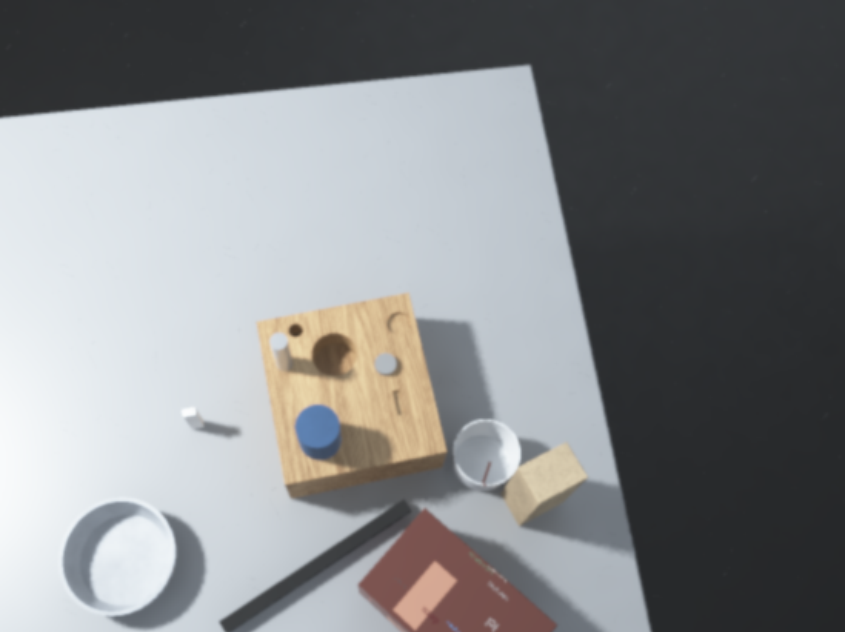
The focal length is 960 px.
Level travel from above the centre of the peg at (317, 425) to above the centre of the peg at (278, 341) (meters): 0.087 m
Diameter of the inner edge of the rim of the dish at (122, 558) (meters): 0.107 m
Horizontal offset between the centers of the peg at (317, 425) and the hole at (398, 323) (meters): 0.146 m
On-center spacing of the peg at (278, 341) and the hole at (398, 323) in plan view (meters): 0.124 m
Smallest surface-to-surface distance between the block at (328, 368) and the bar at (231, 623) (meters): 0.027 m
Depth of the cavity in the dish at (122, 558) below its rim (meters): 0.031 m
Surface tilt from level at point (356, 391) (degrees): 0°
